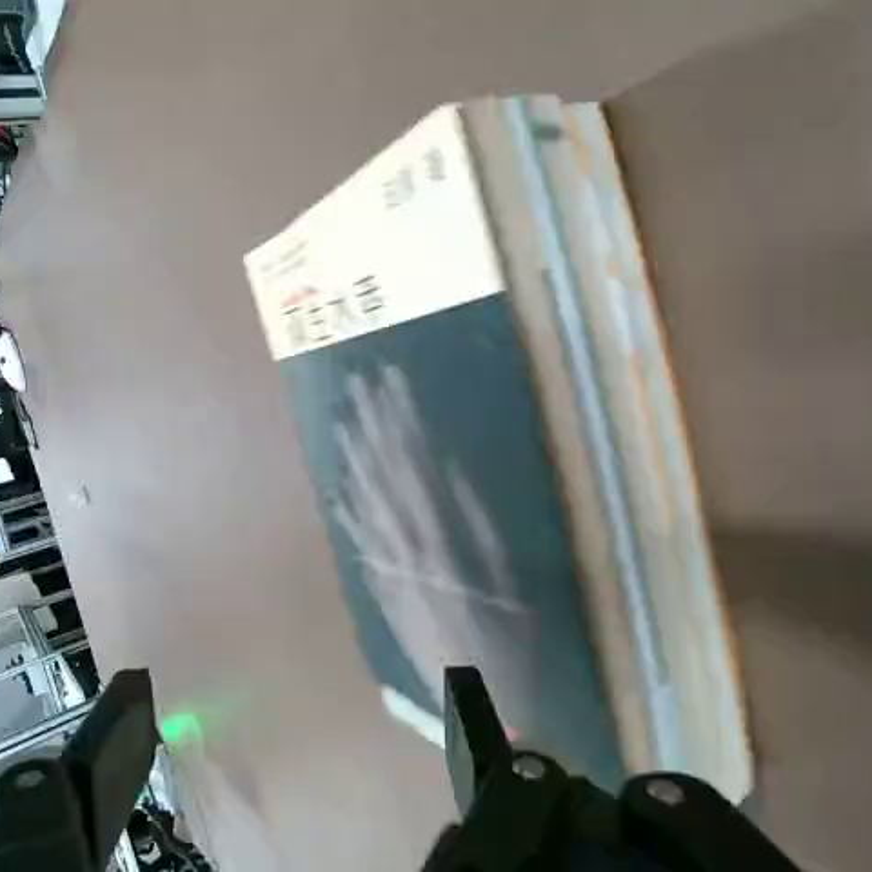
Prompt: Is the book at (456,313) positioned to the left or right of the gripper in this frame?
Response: The book at (456,313)? right.

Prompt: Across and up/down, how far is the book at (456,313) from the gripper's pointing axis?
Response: The gripper should go 42 millimeters to the right and 85 millimeters up.

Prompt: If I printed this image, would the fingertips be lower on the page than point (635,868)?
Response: No.

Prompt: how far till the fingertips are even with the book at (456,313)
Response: Something like 56 millimeters.

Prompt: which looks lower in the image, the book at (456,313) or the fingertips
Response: In the image, the fingertips appear lower than the book at (456,313).

